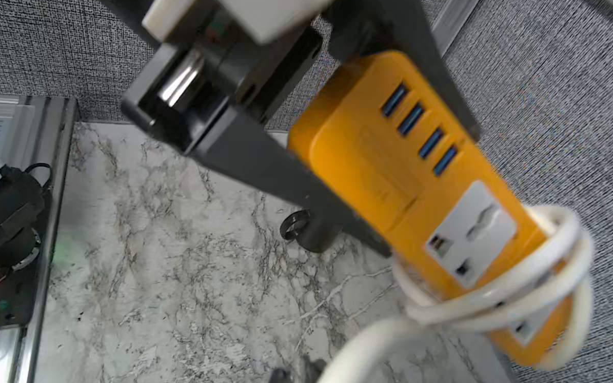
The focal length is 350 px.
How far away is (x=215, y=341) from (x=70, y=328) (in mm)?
186

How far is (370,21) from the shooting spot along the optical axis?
0.11 metres

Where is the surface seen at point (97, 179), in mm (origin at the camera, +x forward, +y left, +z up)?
(578, 357, 18)

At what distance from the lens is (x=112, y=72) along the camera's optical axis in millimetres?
649

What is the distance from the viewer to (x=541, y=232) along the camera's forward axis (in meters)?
0.15

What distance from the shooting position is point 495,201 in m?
0.14

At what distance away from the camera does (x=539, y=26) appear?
62.2 cm

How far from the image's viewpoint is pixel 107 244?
0.52 m

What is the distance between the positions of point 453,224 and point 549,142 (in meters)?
0.61

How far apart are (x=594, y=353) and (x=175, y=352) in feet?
2.08

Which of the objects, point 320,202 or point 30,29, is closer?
point 320,202

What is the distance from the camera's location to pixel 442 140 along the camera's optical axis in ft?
0.41

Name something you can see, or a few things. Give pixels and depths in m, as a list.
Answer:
- smooth rectangular power strip [378, 171]: 0.119 m

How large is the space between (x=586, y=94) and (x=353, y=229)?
0.63 m

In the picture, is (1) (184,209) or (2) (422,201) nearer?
(2) (422,201)

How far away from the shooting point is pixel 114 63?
639 mm

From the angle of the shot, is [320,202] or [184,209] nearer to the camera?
[320,202]

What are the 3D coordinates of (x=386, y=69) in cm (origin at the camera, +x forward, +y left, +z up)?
(11.2, -2.6, 3.7)
